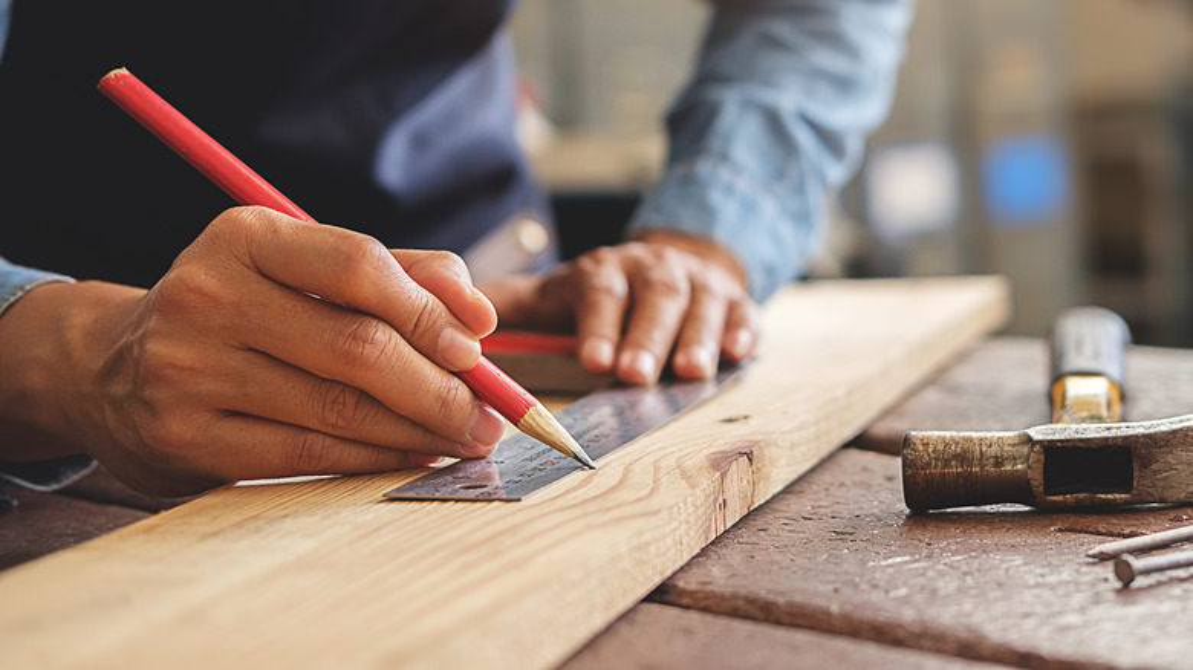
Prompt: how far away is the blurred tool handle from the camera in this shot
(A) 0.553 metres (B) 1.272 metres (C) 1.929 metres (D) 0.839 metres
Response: A

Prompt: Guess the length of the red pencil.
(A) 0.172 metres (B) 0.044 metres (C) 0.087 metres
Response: A

